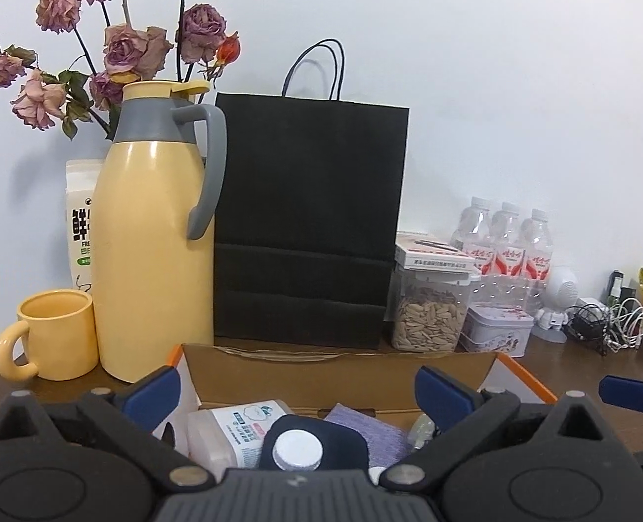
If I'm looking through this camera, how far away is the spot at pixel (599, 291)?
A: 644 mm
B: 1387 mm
A
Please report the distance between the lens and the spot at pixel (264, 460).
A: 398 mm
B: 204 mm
B
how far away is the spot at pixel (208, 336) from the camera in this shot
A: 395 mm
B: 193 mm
A
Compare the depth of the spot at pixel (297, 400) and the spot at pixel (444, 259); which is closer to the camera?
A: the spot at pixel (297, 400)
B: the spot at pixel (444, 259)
A
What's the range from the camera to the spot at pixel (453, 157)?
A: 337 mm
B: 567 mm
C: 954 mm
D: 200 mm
B
